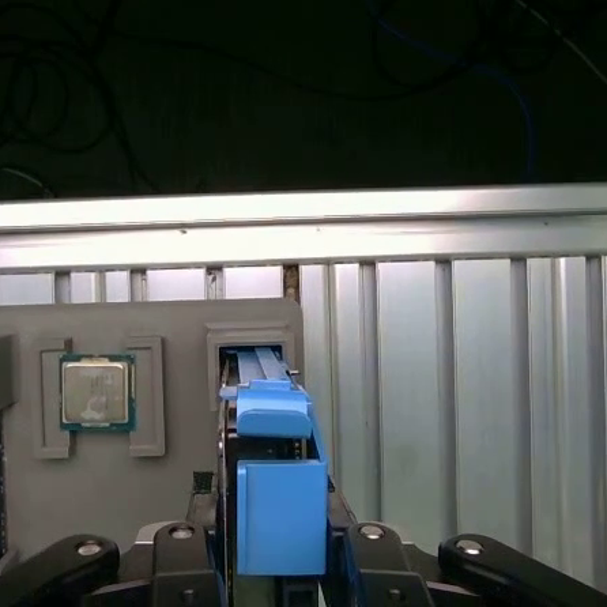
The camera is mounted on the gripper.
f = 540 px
If this photo were converted to a disparity image with closer points shown lighter, which would be lighter, the processor chip at (97, 392) or the disk?

the disk

If the disk and the processor chip at (97, 392) were lined up directly in front of the lens without changing how far each is from it, which would be at least partly hidden, the processor chip at (97, 392) or the disk?

the processor chip

If this photo were rotated 90 degrees counterclockwise, would the disk be above or below the processor chip at (97, 392)?

above

To put a marker next to the disk on the side farthest from the processor chip at (97, 392), should it go on the right or left of the disk in the photo?

right

